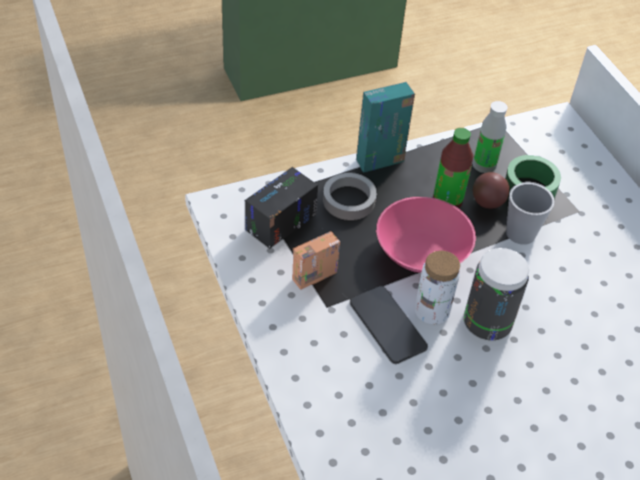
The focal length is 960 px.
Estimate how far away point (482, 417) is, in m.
1.501
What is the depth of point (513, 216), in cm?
169.8
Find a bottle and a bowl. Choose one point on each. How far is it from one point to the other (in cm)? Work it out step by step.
Bottle: pixel (491, 138), depth ≈ 179.3 cm
Bowl: pixel (424, 231), depth ≈ 174.5 cm
Gap in the image plane ≈ 21.7 cm
Depth gap = 179.3 - 174.5 = 4.8 cm
Distance = √(gap in the image plane² + depth gap²) = √(21.7² + 4.8²) = 22.2 cm
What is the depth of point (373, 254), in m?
1.709
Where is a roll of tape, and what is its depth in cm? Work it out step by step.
Location: (347, 210)
Edge pixels: (323, 196), (375, 196)
Size in the image = 375 - 323 = 52 px
Physical size ≈ 9.6 cm
Distance = focal length · physical size / size in the image = 960 · 9.6 / 52 = 177.2 cm
